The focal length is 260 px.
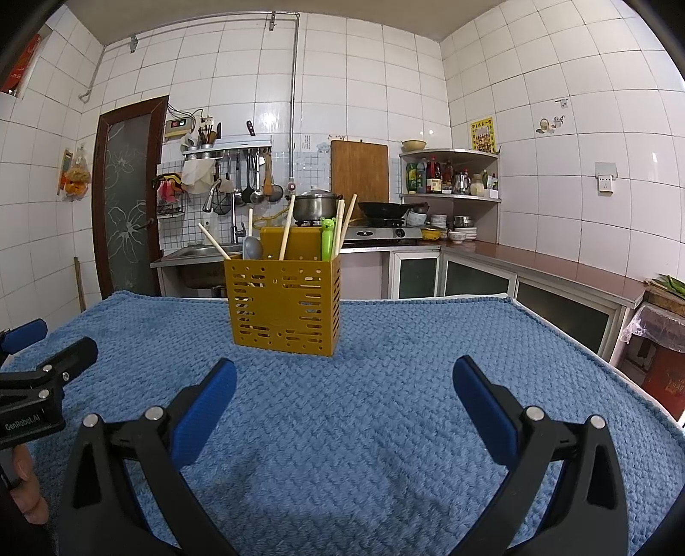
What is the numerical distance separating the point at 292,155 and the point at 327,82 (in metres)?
0.661

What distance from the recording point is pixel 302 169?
1661 millimetres

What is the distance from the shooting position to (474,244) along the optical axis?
1511 mm

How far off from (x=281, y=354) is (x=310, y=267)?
0.130m

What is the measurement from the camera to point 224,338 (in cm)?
38.4

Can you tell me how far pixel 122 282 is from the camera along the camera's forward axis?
1470 millimetres

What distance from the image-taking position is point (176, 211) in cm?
136.5

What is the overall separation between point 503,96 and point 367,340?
1.999m

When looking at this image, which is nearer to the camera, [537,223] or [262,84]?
[537,223]

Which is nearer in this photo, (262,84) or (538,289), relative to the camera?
(538,289)

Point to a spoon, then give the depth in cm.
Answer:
[251,248], 37.9 cm

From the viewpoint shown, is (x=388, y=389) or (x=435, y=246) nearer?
(x=388, y=389)

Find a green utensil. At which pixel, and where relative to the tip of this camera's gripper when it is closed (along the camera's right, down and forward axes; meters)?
(327,238), offset (-0.023, -0.099, 0.247)

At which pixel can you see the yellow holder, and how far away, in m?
(284,306), 0.340 m

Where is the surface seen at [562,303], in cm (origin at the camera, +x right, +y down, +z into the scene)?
(82.1, 8.3, 73.3)

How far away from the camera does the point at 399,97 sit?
5.627ft

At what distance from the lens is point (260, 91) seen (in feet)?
4.669

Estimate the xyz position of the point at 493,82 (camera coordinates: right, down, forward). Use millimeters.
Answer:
(1124, -1490, 1303)

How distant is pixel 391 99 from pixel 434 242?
4.026ft

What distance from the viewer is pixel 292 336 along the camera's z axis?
35.0 cm
